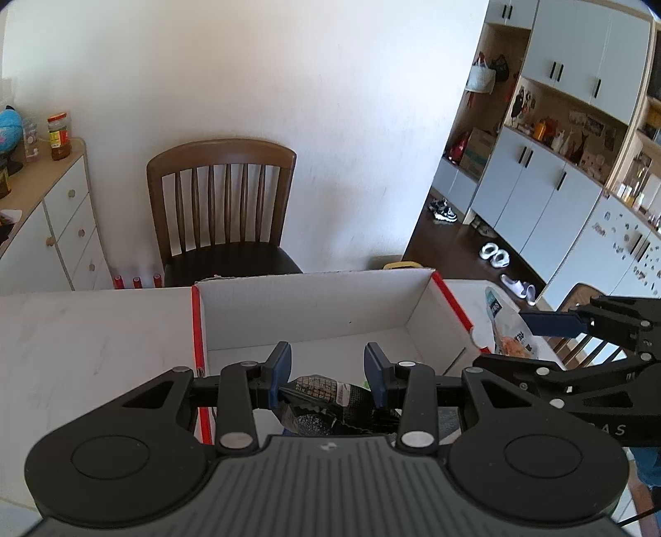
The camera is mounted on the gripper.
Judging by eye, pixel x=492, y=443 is 5.2 cm from the camera.
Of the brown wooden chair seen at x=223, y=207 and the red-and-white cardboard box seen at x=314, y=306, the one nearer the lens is the red-and-white cardboard box.
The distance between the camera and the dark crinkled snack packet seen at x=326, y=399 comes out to 11.3 cm.
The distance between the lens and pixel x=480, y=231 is 246.3 cm.
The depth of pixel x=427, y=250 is 211.7 cm.
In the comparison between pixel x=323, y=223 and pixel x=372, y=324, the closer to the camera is pixel x=372, y=324.
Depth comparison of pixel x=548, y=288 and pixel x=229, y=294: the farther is pixel x=548, y=288.
